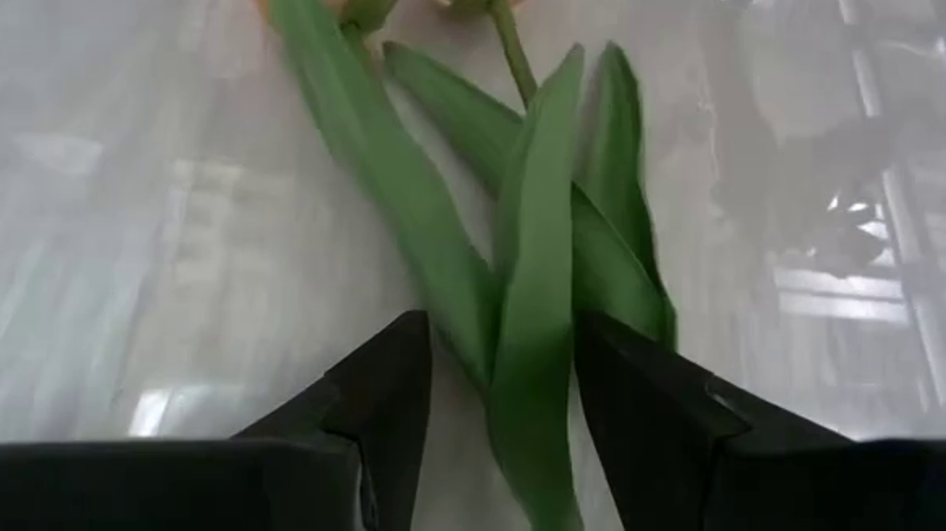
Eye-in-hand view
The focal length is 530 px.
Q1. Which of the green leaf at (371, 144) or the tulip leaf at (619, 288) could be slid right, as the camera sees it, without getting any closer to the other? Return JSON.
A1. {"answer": "the tulip leaf"}

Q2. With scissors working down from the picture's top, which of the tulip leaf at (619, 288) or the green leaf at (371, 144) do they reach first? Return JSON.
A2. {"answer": "the green leaf"}

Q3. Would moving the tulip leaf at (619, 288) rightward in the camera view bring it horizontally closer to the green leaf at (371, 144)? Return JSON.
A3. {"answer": "no"}

